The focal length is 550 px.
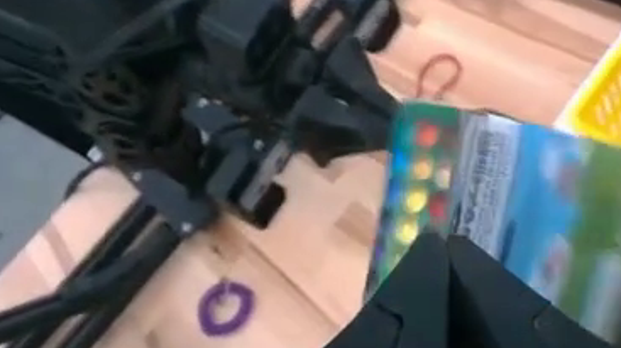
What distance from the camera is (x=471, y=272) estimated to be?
84 mm

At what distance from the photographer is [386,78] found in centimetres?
56.0

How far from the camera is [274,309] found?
50.5cm

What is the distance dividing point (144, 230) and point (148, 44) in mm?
288

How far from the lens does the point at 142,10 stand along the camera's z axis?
35.2cm

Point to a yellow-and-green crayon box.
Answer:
(538,228)

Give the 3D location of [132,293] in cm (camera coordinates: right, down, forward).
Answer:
(-17.4, 11.9, 58.6)

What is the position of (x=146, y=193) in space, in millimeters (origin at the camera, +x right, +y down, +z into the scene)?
(-167, 20, 608)

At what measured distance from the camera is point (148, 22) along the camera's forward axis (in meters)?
0.351

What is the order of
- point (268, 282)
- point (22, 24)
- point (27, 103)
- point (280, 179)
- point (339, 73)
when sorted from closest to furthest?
point (339, 73) → point (22, 24) → point (268, 282) → point (280, 179) → point (27, 103)

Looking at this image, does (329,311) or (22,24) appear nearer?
(22,24)

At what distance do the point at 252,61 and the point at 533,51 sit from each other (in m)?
0.300

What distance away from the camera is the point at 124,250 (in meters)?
0.606

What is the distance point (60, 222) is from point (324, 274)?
352mm

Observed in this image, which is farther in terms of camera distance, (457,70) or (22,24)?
(457,70)

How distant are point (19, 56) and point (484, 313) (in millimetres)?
430

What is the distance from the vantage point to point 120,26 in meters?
0.364

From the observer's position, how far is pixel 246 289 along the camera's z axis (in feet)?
1.729
